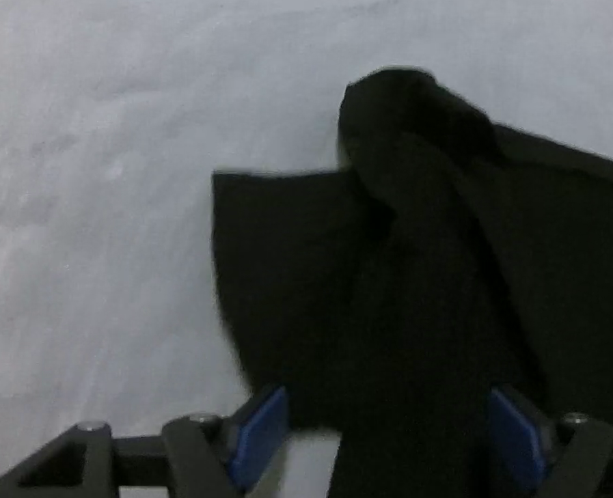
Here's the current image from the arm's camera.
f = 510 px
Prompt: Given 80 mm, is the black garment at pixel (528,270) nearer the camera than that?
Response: No

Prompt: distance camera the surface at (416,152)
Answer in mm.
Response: 236 mm

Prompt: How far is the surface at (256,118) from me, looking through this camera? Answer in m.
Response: 0.271 m

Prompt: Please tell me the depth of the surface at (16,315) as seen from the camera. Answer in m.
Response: 0.191 m

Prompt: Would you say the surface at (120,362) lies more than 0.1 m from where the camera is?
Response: Yes

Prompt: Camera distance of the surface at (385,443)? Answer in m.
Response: 0.162 m

